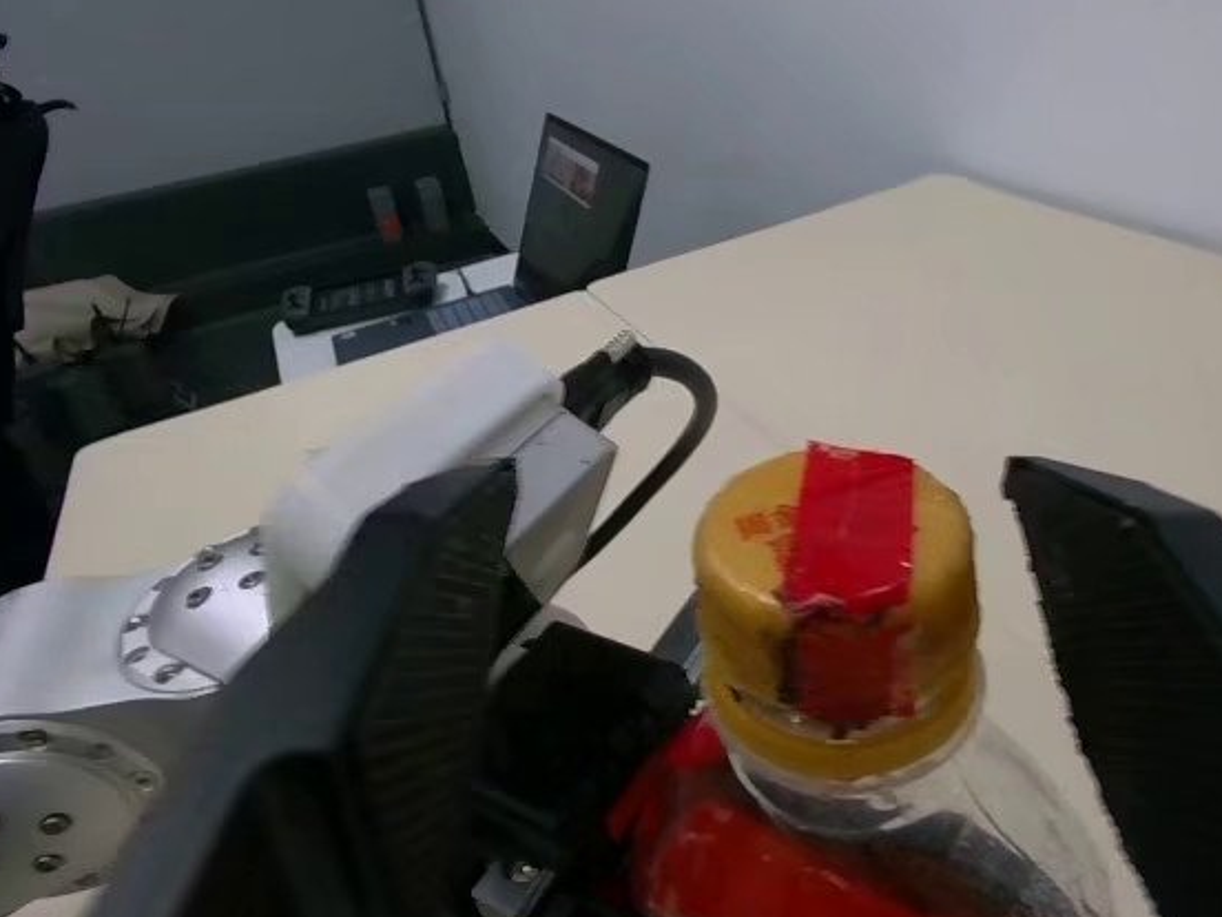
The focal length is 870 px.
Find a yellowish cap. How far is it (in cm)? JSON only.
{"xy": [751, 632], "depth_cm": 7.8}
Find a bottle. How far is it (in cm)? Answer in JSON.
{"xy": [833, 554], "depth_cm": 7.9}
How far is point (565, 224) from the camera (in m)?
1.019
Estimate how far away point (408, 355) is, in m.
0.697
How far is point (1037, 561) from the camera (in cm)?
9.5
